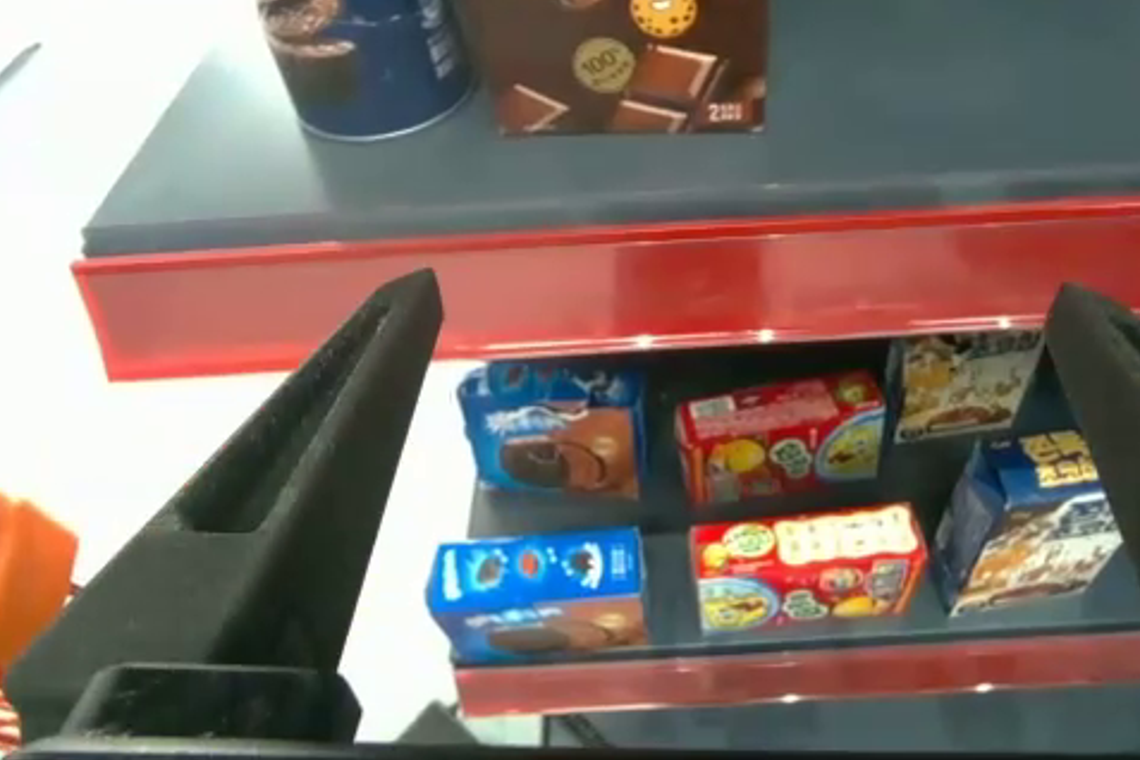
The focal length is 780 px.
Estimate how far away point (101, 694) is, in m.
0.061
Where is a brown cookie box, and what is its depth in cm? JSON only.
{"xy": [610, 17], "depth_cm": 23.0}
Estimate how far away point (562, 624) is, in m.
0.488
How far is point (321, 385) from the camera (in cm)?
9.9
